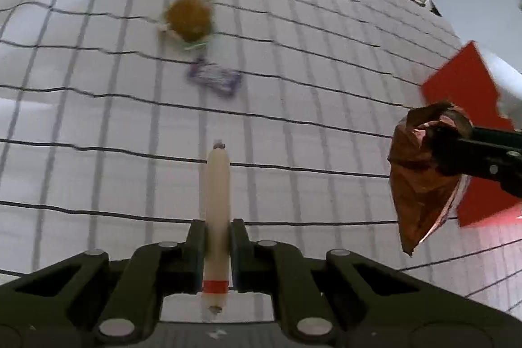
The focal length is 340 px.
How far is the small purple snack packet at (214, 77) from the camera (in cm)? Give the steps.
Real size ≈ 4.7 cm
Edges: (189, 67), (239, 87)
Size in pixels = √((239 − 189)² + (87 − 67)²) = 54 px
Distance from the camera = focal length × real size / size in pixels = 340 × 4.7 / 54 = 29.6 cm
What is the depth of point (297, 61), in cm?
34.2
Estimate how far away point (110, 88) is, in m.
0.261
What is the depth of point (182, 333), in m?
0.058
